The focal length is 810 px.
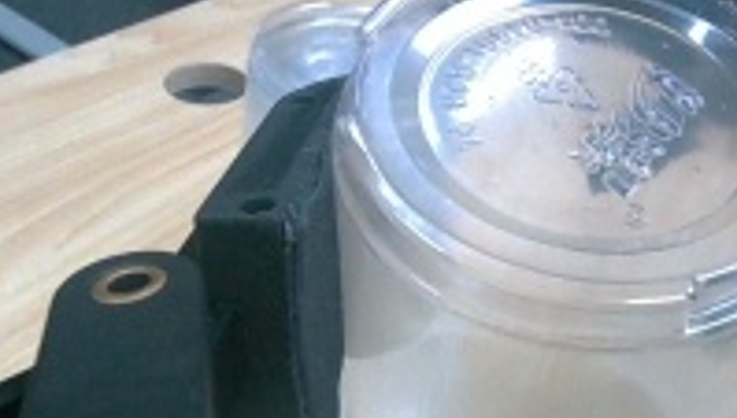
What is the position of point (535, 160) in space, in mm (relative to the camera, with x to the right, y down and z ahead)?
(17, -5, 79)

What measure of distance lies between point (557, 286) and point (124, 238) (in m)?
0.351

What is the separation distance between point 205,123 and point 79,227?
103 mm

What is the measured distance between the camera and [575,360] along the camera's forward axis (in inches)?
2.91

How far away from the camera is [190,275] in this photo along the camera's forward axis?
0.076 meters

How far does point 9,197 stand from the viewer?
0.410 m

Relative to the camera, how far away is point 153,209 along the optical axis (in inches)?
16.26

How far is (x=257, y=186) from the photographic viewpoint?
8.2 centimetres

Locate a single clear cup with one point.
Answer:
(575, 227)

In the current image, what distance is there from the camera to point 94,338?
6.9 centimetres

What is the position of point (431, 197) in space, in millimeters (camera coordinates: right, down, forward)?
(6, -1, 76)

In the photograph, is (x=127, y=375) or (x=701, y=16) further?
(x=701, y=16)

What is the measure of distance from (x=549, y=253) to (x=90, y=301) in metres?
0.039

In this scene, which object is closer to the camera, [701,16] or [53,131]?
[701,16]

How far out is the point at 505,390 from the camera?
78mm

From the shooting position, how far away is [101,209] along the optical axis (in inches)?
16.13

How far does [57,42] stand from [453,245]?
65.83 inches
